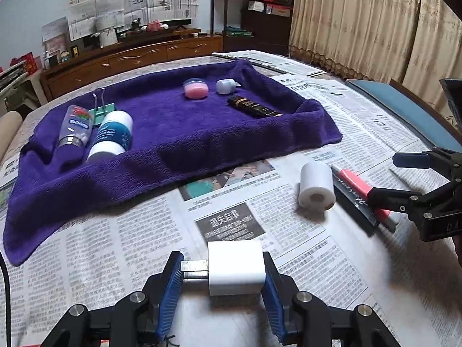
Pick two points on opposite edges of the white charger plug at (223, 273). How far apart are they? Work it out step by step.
True span ≈ 2.9 cm
Edge pixels: (222, 241), (224, 295)
Span in the image = √((224 - 222)² + (295 - 241)²) = 54 px
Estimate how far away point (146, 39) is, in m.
1.398
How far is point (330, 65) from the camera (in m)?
1.859
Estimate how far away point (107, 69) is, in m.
1.424
